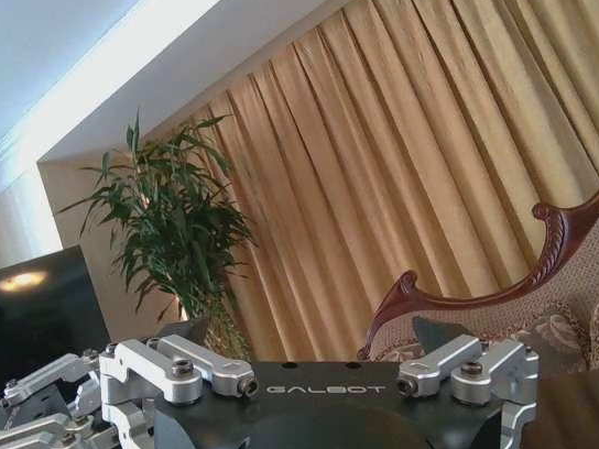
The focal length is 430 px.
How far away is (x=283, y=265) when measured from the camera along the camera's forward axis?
2.666 meters

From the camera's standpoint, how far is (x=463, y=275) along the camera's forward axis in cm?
219.1

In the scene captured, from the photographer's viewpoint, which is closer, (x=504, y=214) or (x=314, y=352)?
(x=504, y=214)

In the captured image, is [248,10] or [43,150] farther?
[43,150]

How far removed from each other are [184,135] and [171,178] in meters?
0.237

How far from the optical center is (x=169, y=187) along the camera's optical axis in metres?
2.229

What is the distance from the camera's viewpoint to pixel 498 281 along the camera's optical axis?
2.092m

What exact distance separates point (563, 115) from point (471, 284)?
0.875 meters

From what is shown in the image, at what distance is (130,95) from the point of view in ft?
7.542

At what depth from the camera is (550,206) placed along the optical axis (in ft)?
5.060

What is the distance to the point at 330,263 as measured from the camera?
2.535 meters

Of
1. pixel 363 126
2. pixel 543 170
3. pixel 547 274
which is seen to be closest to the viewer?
pixel 547 274

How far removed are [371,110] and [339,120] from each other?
7.63 inches

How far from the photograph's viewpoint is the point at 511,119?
6.548ft

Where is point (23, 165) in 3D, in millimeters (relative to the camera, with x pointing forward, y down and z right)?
(2611, -365, -1706)

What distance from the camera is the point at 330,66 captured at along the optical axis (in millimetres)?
2434

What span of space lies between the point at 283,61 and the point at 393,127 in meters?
0.801

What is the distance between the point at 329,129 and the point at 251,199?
2.216ft

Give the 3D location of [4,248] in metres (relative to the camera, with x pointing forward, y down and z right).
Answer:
(2.787, 0.157, -1.948)

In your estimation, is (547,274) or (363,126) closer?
(547,274)

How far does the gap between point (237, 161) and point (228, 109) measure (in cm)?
34.6

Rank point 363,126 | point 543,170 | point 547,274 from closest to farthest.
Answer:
1. point 547,274
2. point 543,170
3. point 363,126

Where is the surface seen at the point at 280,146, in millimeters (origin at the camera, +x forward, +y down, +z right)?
(2625, -473, -117)
